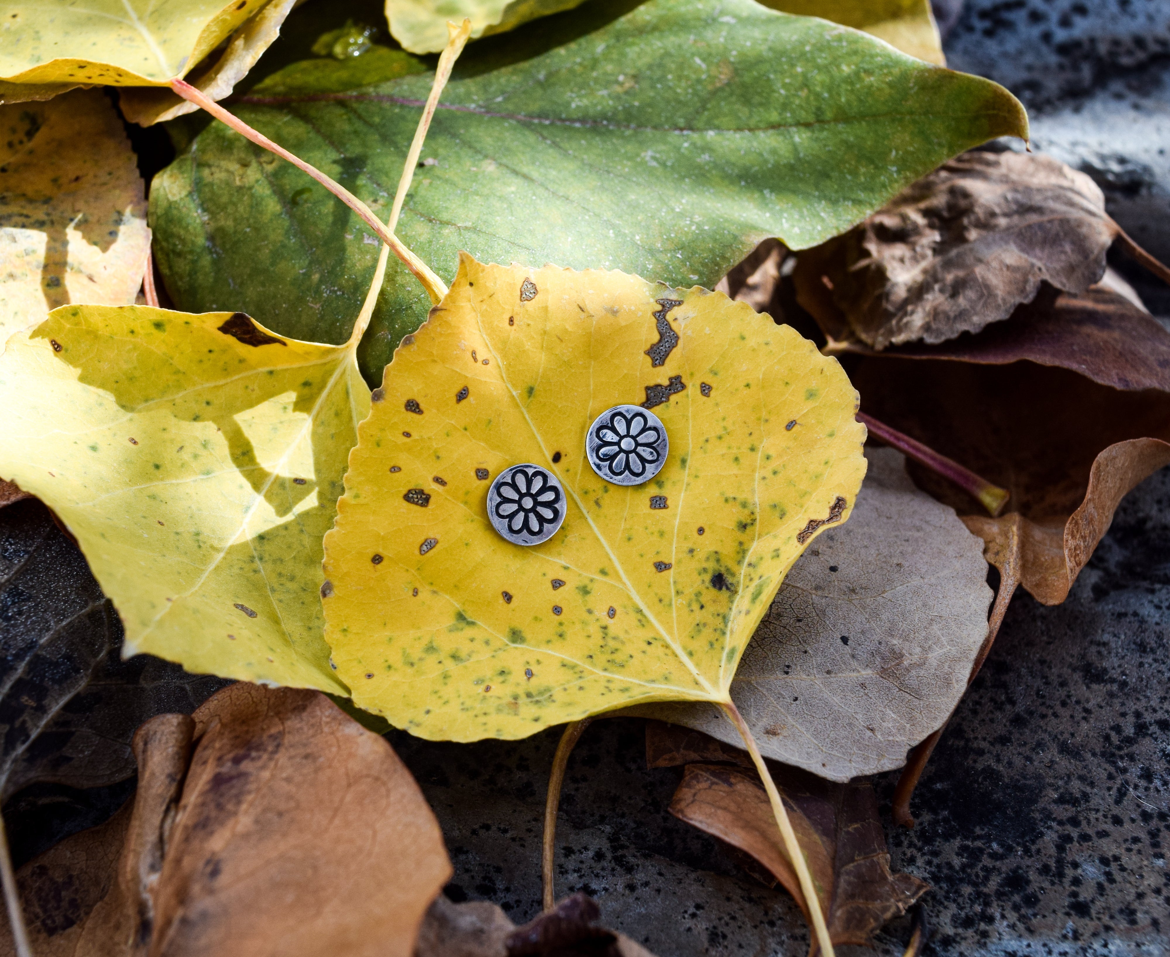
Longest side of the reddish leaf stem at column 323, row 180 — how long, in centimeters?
The maximum extent of the reddish leaf stem at column 323, row 180 is roughly 3.8 centimeters.
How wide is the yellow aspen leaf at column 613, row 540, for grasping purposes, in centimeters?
The real width of the yellow aspen leaf at column 613, row 540 is roughly 6.0 centimeters.
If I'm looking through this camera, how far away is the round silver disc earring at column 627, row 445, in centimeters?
In this image, the depth of the round silver disc earring at column 627, row 445 is roughly 13.5 centimeters.
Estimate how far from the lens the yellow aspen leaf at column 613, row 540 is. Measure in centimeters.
The camera sees the yellow aspen leaf at column 613, row 540 at a depth of 13.7 centimeters.
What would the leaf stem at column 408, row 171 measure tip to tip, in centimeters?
At its longest, the leaf stem at column 408, row 171 measures roughly 4.0 centimeters.
